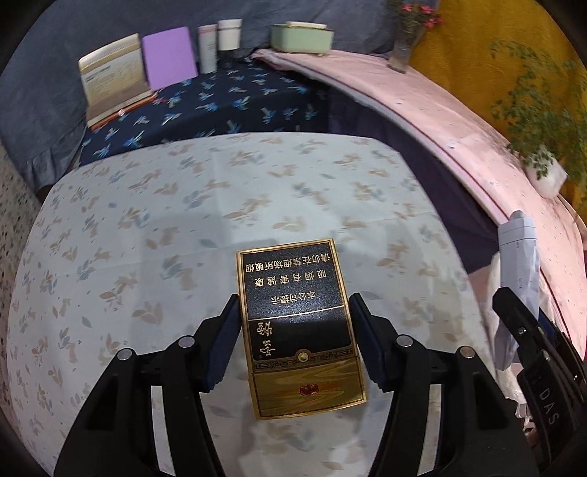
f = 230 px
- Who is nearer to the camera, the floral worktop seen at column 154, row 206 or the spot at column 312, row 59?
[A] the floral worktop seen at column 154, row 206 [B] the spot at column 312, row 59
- [A]
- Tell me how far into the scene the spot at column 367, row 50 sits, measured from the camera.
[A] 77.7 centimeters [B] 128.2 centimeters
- [A]
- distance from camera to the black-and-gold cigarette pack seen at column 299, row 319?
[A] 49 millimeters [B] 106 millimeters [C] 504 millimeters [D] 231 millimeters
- [B]
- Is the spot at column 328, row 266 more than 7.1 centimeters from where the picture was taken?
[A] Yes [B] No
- [A]
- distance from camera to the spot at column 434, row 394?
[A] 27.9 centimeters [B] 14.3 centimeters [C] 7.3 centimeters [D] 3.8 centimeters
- [B]
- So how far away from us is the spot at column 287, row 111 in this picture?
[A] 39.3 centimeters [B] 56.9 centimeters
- [B]
